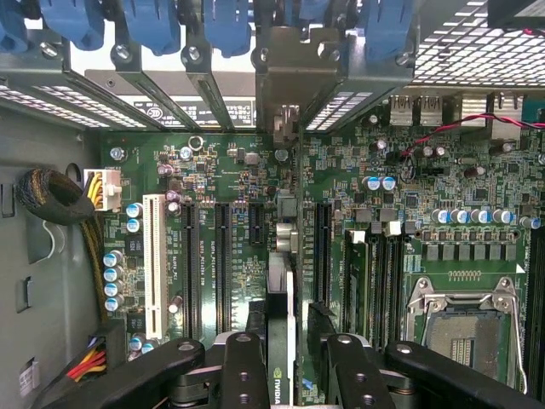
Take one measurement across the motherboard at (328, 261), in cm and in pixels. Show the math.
Actual size ≈ 27.1 cm
Edge pixels: (107, 267), (530, 256)
Size in pixels = √((530 − 107)² + (267 − 256)²) = 423 px
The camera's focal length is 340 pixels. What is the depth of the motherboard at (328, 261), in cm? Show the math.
Distance from the camera = focal length × actual size / size in pixels = 340 × 27.1 / 423 = 21.8 cm
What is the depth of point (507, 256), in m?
0.211
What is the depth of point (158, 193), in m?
0.206
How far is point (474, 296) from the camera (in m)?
0.214
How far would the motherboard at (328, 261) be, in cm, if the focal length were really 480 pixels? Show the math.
Distance from the camera = focal length × actual size / size in pixels = 480 × 27.1 / 423 = 30.8 cm
